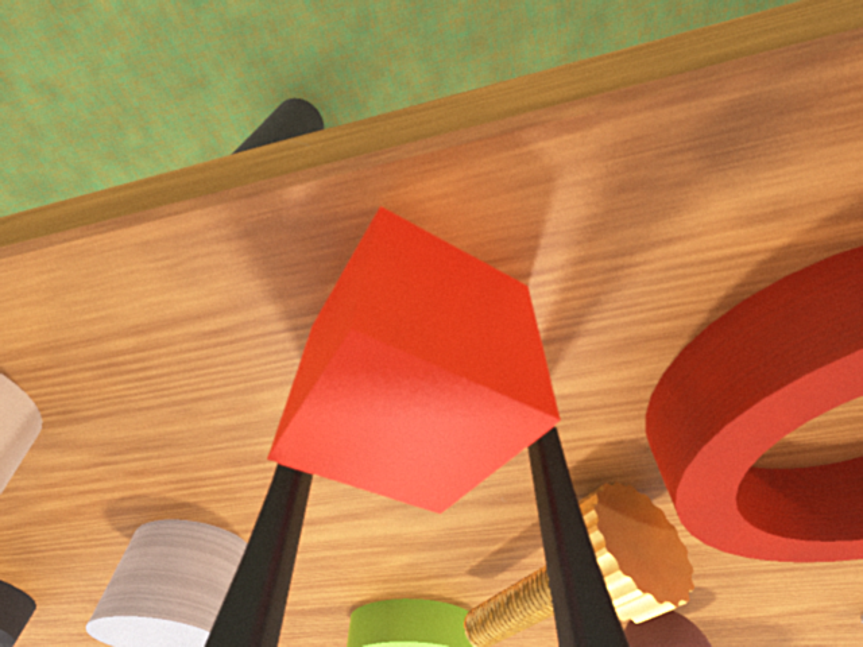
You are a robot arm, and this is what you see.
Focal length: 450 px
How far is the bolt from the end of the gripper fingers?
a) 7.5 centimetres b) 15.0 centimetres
a)
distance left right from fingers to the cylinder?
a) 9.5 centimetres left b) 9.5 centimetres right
a)
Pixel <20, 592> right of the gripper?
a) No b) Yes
a)
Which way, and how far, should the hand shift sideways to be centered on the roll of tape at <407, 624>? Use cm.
1.0 centimetres left
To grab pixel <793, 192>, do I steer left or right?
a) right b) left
a)
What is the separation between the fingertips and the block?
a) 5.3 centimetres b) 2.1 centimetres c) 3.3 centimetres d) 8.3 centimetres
a)
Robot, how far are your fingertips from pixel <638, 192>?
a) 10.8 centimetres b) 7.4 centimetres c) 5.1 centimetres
b)
